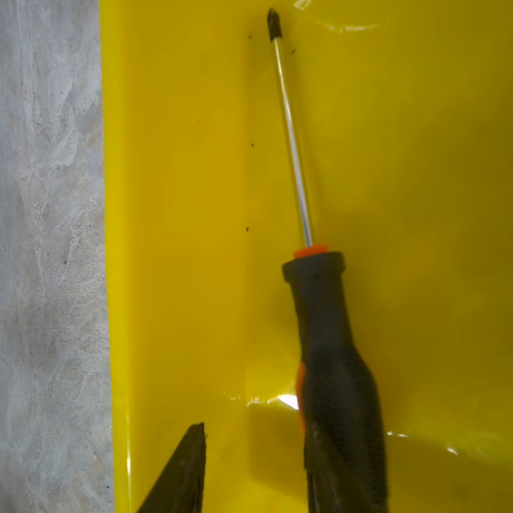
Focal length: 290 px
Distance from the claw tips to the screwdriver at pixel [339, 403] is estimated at 0.029 m.
